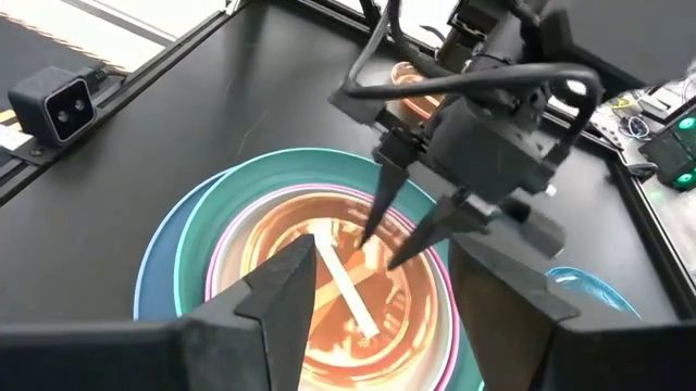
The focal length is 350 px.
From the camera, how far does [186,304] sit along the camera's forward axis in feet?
0.756

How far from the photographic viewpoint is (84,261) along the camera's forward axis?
0.827ft

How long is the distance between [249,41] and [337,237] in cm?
34.9

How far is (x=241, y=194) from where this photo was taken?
0.954 ft

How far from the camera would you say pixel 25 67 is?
0.340m

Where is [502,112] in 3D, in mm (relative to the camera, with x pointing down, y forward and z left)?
(-46, 191, -84)

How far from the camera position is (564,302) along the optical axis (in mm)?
64

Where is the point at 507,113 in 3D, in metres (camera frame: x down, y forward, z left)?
(-0.046, 0.192, -0.086)

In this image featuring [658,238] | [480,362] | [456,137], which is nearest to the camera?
[480,362]

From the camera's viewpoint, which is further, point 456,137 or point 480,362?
point 456,137

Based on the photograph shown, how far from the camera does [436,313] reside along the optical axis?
285mm

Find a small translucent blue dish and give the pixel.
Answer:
(576, 287)

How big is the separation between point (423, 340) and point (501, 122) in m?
0.171

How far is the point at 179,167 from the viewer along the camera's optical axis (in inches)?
12.97

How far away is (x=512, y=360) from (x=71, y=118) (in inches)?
14.06

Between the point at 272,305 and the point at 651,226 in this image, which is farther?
the point at 651,226

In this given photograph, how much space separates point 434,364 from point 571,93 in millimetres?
196

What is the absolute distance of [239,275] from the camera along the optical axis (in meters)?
0.253
